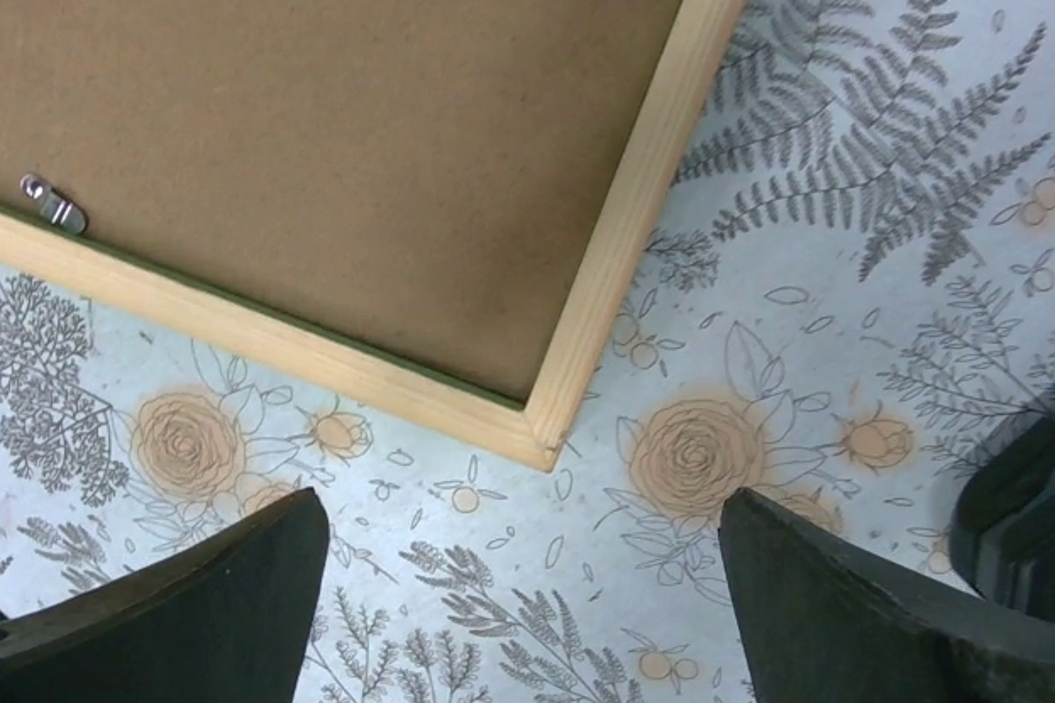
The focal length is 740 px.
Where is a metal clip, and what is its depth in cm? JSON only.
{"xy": [61, 212], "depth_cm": 21.9}
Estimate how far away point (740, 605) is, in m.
0.136
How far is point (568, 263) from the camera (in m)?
0.212
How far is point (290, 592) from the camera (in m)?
0.126
